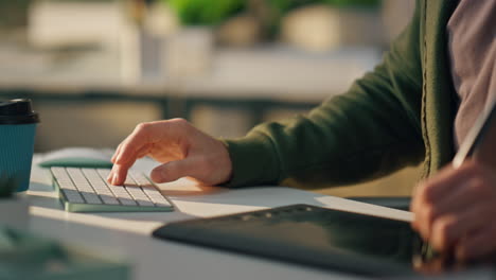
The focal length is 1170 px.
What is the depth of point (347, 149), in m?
1.60
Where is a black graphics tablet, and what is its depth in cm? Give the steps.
Position in the image: (310, 239)
Opposite edges: (155, 230), (424, 249)
Size in pixels = sqrt((424 - 155)^2 + (249 - 230)^2) = 270 px
Physical size: about 26.9 cm
Distance from the camera = focal length * physical size / size in pixels = 1170 * 26.9 / 270 = 116.6 cm
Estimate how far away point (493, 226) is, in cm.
107.3
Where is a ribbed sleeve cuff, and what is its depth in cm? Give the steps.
Position in the image: (252, 161)
Opposite edges: (240, 138), (263, 182)
Size in pixels = sqrt((263 - 240)^2 + (182 - 138)^2) = 50 px
Physical size: about 6.5 cm
Distance from the camera = focal length * physical size / size in pixels = 1170 * 6.5 / 50 = 152.1 cm
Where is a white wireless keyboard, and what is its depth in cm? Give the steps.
Position in the image: (105, 193)
Opposite edges: (53, 182), (171, 203)
Size in pixels = sqrt((171 - 53)^2 + (203 - 182)^2) = 120 px
Physical size: about 14.0 cm
Distance from the camera = focal length * physical size / size in pixels = 1170 * 14.0 / 120 = 136.5 cm
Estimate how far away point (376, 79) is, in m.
1.65
